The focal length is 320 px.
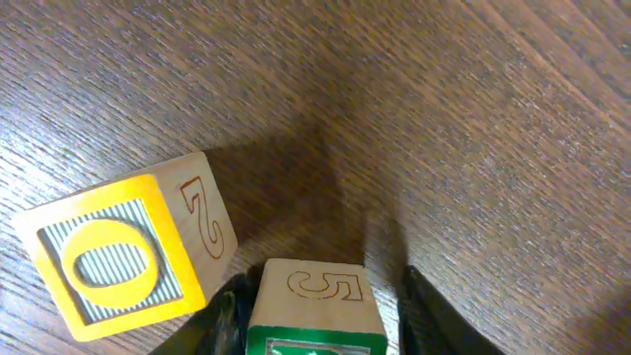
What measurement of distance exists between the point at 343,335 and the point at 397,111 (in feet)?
0.199

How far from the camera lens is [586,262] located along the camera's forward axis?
0.103 metres

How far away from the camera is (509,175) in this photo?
9.7 centimetres

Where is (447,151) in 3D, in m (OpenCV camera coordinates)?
(0.039, -0.008, 0.095)

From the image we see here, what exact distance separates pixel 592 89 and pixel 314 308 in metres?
0.100

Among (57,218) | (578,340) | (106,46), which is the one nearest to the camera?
(57,218)

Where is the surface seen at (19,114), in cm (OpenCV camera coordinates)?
(-8.5, -1.8, 9.1)

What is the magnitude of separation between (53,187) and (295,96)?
0.255 feet

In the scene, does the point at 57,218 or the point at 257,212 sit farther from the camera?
the point at 257,212

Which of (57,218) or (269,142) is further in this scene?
(269,142)

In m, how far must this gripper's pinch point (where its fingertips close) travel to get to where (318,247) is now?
0.013

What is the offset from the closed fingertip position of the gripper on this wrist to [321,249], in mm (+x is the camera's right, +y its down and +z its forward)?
(3, -11, 5)

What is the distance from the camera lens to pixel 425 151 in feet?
0.311

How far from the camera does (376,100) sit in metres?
0.092

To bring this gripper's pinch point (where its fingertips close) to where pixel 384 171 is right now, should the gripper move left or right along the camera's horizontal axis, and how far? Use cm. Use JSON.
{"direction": "right", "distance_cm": 2.1}

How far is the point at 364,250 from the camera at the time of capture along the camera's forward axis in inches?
3.98

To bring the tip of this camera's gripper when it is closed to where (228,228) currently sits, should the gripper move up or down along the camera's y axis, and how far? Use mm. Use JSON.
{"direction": "up", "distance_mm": 19}

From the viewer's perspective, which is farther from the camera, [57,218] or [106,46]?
[106,46]

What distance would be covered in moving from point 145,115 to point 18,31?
0.128 ft

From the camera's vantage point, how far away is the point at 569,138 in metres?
0.095

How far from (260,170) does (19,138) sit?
71 millimetres

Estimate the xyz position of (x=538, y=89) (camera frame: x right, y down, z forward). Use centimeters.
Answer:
(6.4, -2.6, 9.2)

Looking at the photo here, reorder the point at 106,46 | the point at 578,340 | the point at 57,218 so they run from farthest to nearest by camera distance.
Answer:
the point at 578,340
the point at 106,46
the point at 57,218

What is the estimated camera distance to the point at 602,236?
0.101 metres

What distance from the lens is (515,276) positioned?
0.340ft

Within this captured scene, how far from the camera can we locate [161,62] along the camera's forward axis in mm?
89

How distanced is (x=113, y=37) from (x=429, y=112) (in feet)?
0.298
